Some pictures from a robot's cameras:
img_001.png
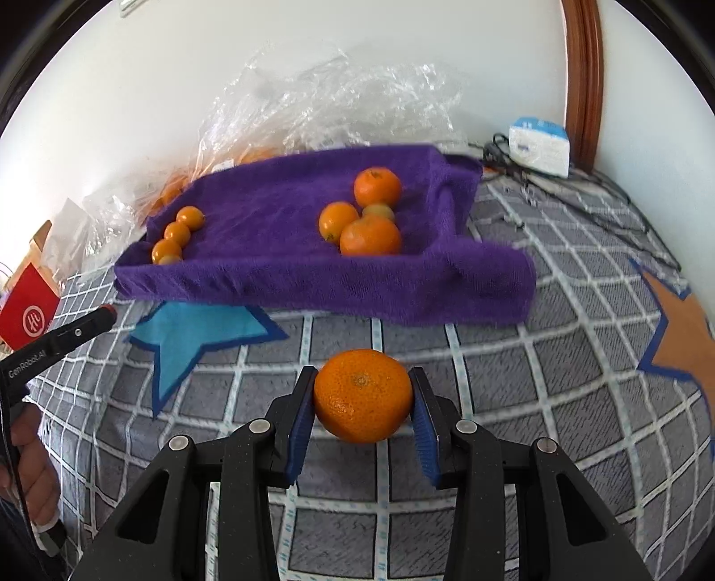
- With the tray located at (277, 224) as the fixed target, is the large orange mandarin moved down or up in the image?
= up
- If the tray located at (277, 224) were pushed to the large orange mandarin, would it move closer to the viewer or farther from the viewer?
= closer
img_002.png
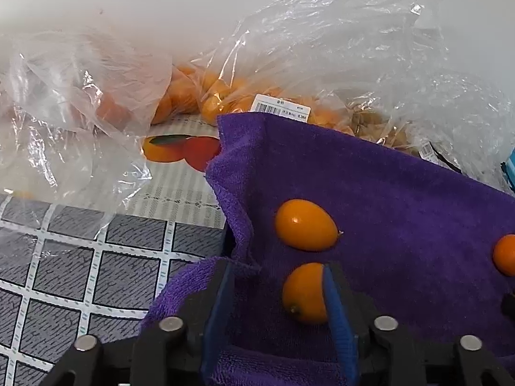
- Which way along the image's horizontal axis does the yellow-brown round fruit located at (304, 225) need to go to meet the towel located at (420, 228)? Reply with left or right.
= right
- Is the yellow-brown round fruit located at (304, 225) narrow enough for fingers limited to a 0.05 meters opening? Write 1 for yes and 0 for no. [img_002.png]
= 1
